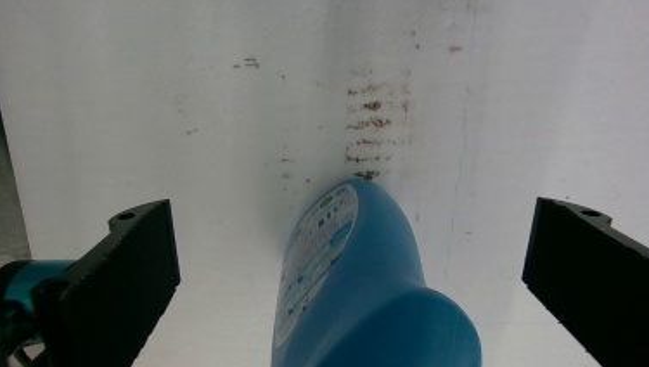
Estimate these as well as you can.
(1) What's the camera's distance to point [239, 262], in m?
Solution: 0.269 m.
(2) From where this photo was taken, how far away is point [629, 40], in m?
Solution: 0.238 m.
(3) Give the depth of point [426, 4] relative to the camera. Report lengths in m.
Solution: 0.228 m.
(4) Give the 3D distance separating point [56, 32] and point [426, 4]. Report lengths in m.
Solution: 0.225 m.
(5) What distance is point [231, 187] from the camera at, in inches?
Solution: 10.0 in.
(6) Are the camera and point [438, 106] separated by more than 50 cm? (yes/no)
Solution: No.
